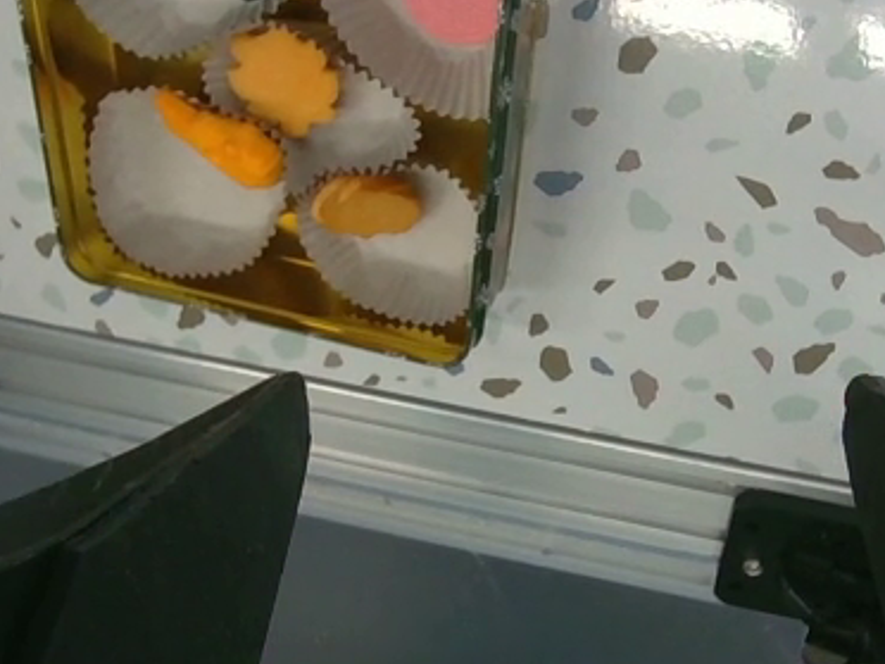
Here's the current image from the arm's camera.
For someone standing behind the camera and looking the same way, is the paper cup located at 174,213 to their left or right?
left
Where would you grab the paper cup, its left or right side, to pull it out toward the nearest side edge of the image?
left
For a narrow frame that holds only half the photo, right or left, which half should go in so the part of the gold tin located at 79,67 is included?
left
